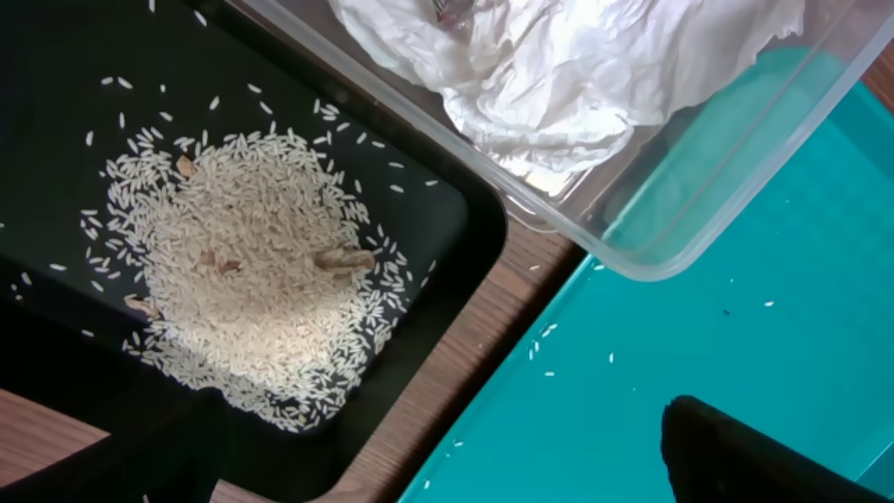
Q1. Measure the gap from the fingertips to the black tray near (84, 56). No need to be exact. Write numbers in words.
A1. Twenty-two centimetres.

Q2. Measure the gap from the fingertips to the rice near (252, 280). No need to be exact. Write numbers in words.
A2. Seventeen centimetres.

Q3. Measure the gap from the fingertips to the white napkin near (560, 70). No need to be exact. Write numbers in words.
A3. Fifteen centimetres.

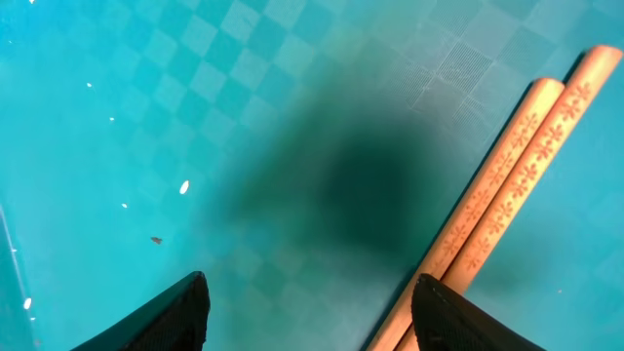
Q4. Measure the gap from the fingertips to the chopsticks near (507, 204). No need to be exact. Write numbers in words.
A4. Seven centimetres.

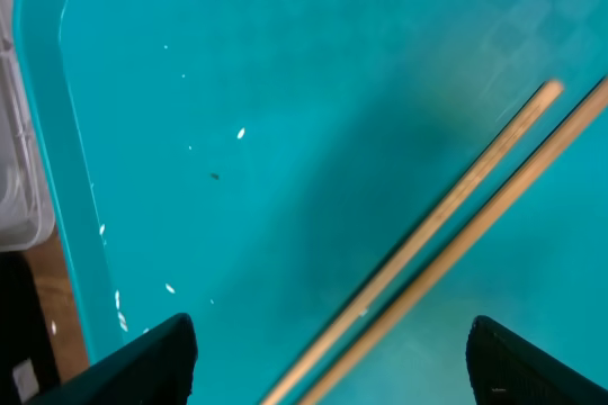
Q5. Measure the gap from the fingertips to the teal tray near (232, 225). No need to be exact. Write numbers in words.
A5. Twelve centimetres.

